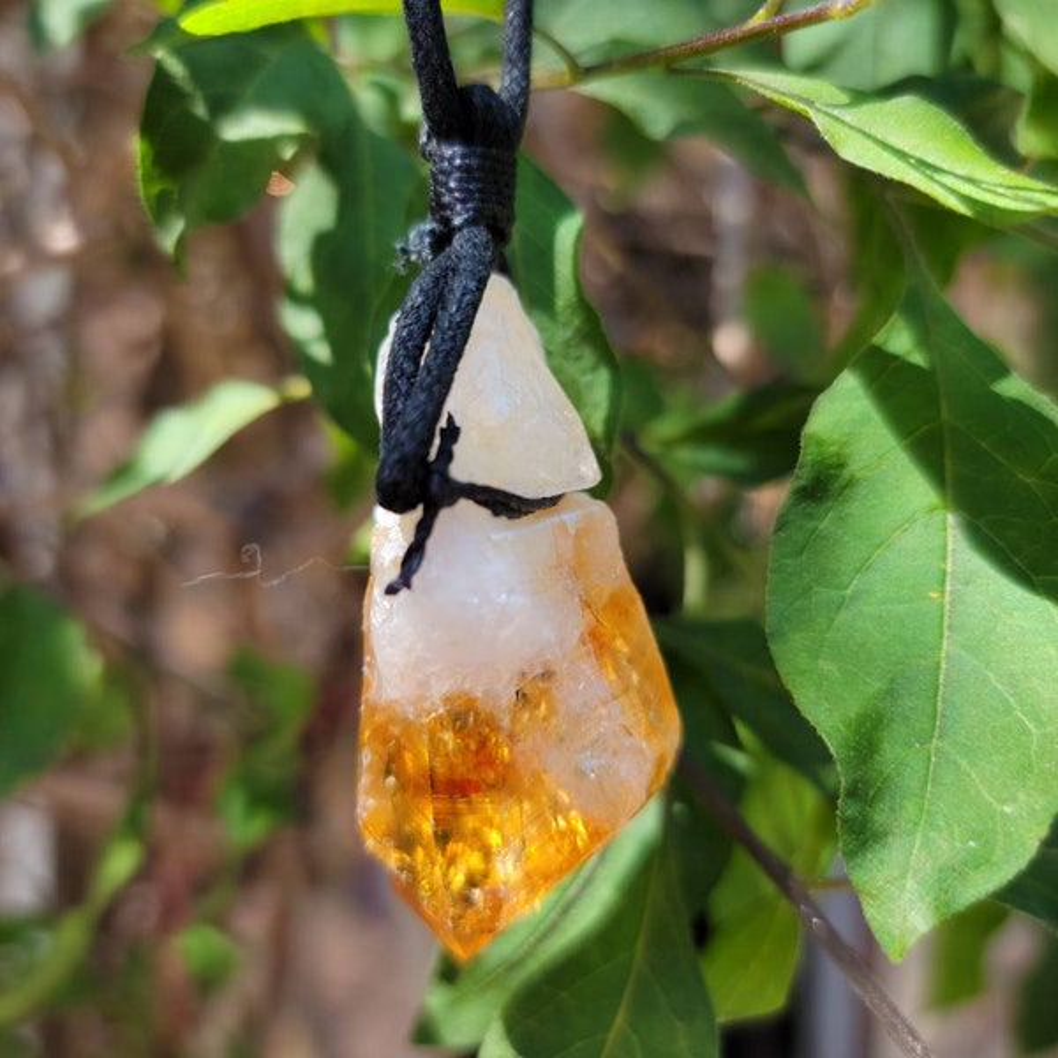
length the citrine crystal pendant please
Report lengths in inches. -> 1.7 inches
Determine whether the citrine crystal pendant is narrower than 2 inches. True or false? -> True
